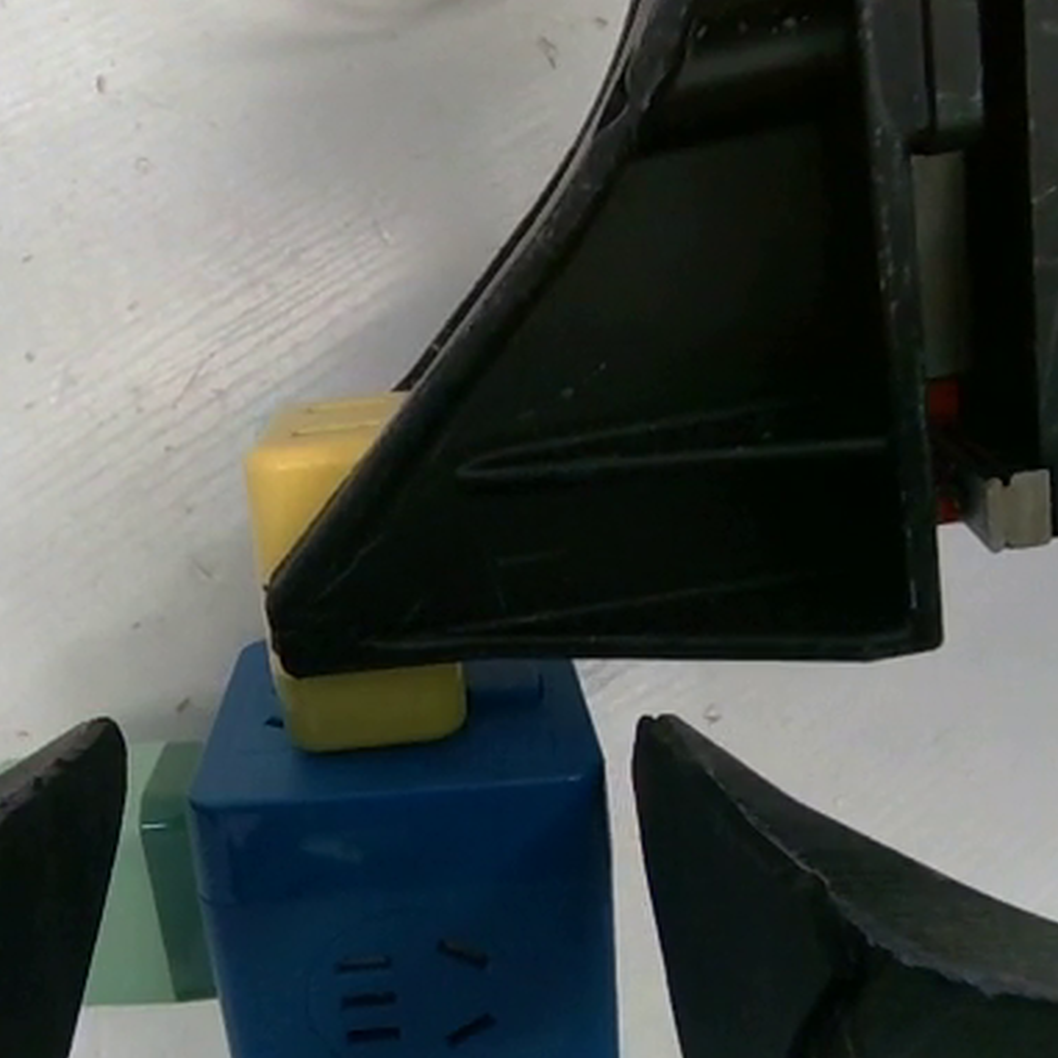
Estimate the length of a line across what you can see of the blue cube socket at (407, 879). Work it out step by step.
Actual size ≈ 5.3 cm
Endpoints: (201, 893), (608, 867)
Size in pixels = √((608 − 201)² + (893 − 867)²) = 408 px
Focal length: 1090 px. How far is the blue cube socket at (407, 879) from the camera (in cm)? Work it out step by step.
Depth = focal length × actual size / size in pixels = 1090 × 5.3 / 408 = 14.2 cm
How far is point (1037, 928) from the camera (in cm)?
8.0
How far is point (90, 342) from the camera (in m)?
0.229
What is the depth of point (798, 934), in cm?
8.6
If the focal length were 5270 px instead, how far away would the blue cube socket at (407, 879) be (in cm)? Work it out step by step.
Depth = focal length × actual size / size in pixels = 5270 × 5.3 / 408 = 68.5 cm
